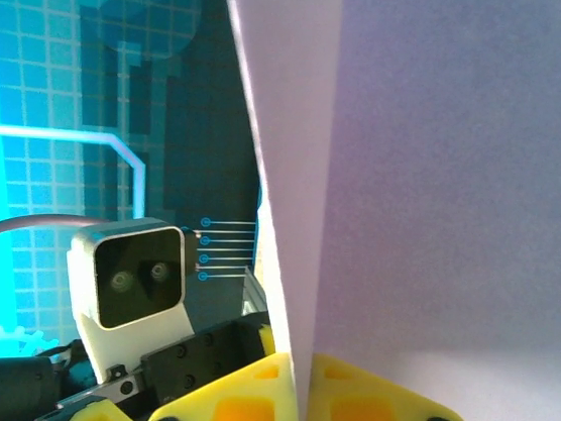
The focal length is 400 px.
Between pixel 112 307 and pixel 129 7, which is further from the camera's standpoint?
pixel 129 7

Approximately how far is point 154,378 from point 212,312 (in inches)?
25.03

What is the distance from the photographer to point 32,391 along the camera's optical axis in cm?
21.0

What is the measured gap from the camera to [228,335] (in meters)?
0.209

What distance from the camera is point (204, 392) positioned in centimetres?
7.0

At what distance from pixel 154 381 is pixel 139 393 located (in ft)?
0.037

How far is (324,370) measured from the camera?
3.10 inches

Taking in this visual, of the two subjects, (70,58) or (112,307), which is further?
(70,58)

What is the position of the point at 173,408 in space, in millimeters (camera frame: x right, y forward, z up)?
(-18, 65, -33)

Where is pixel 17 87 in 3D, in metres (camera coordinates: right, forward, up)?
(-0.391, 0.608, 0.183)

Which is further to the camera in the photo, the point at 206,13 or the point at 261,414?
the point at 206,13

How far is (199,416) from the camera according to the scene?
62mm

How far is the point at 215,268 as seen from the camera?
77.4 cm

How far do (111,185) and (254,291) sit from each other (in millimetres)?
312

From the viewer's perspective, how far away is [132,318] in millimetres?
181

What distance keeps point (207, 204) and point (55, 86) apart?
0.298 metres

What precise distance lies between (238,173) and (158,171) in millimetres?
140

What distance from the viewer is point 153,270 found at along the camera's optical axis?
0.605ft

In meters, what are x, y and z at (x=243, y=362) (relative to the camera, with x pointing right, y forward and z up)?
(-0.020, 0.212, -0.083)

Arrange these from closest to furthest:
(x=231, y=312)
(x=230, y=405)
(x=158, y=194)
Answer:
(x=230, y=405)
(x=158, y=194)
(x=231, y=312)

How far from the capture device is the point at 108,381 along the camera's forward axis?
0.180 meters

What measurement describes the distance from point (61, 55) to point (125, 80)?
9.3 centimetres

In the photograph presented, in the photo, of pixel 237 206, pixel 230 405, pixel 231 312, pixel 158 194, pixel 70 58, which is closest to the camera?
pixel 230 405
